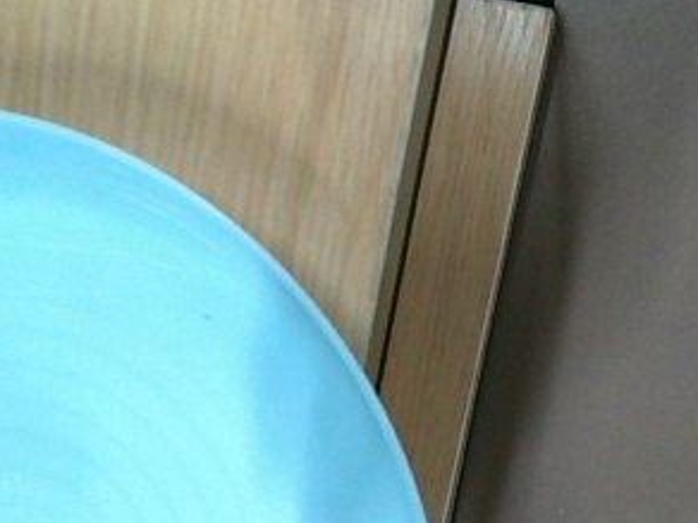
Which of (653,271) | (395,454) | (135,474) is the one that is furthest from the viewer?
(653,271)

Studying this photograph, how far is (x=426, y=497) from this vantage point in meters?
0.323

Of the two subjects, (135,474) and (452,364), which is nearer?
(135,474)

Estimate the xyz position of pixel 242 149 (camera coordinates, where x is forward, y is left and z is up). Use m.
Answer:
(0.181, 0.019, 0.021)

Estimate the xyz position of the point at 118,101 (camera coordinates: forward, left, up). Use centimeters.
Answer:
(18.8, 4.2, 3.0)

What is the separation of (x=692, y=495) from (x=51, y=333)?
0.737ft

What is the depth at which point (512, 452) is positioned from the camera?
12.97 inches

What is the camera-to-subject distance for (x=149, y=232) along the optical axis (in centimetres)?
18.1

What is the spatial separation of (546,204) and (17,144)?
18.9 centimetres

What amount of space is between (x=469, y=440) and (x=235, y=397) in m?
0.170

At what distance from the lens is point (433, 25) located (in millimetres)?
172

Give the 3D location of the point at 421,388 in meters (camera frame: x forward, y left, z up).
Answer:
(0.320, -0.026, -0.044)

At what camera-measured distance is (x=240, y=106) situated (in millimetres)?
181

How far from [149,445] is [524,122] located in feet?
0.567

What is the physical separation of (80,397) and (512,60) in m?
0.180

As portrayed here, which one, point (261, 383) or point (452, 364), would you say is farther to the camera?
point (452, 364)

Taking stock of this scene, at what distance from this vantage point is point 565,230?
0.318 m

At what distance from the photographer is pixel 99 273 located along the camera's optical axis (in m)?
0.187

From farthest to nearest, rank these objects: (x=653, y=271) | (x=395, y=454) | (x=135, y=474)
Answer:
(x=653, y=271) > (x=135, y=474) > (x=395, y=454)

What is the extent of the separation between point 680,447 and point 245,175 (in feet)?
0.668

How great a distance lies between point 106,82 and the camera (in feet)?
0.619

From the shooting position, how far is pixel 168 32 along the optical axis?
7.25 inches
